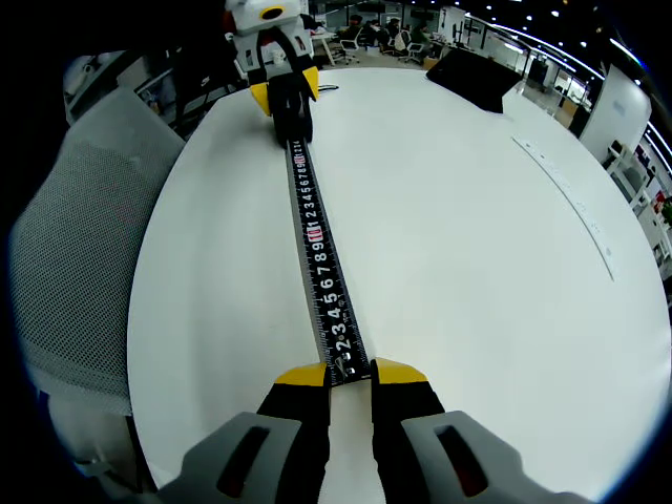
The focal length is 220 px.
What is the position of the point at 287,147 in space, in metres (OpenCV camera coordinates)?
(-0.067, -0.129, 0.231)

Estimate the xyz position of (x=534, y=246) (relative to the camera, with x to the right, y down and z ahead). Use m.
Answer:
(0.188, -0.012, 0.161)

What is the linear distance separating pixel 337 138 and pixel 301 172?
0.09 meters

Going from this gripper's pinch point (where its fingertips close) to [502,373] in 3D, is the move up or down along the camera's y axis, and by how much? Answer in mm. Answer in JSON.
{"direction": "down", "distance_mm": 19}

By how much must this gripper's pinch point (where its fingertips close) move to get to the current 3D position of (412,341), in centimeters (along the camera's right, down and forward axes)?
(3.9, -0.8, 0.6)

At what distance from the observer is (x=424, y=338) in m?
0.13

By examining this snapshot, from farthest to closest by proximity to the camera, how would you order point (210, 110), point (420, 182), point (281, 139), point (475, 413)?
point (210, 110) → point (281, 139) → point (420, 182) → point (475, 413)

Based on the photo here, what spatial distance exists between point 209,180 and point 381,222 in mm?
213

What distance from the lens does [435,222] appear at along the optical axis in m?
0.18

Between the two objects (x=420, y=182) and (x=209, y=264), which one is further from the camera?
(x=420, y=182)

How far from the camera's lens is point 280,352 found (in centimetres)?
13.1

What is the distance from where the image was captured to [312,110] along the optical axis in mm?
299

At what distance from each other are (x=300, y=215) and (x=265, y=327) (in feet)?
0.30

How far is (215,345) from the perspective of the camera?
132 mm

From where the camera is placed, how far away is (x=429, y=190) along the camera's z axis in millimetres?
196

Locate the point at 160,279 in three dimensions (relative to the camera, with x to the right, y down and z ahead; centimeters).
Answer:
(-17.9, 2.1, 16.0)

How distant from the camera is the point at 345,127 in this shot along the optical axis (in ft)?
0.85

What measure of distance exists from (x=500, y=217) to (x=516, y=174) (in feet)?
0.35

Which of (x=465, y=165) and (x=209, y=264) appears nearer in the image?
(x=209, y=264)

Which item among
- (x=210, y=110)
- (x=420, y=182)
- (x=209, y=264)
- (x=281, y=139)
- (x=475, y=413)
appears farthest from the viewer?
(x=210, y=110)

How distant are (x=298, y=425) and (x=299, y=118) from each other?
0.866 feet

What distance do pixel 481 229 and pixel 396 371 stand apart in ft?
0.49

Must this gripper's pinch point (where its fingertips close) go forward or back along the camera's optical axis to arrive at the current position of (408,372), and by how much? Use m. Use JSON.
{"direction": "back", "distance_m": 0.041}

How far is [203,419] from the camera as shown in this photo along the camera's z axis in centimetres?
10.3

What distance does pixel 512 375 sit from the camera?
0.11 metres

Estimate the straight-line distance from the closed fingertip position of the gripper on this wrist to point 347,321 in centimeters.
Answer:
2.4

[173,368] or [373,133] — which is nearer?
[173,368]
